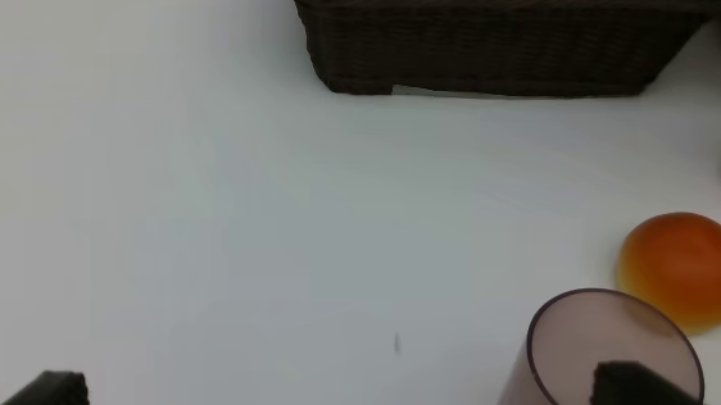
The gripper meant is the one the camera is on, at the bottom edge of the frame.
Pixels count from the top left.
### Given the gripper's current pointing direction, how far ahead of the fingertips is the translucent cup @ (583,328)?
[A] 7.3in
[B] 4.0in
A

### How should I move, left or right, to get my gripper in line with the translucent cup?
[A] left
[B] right
B

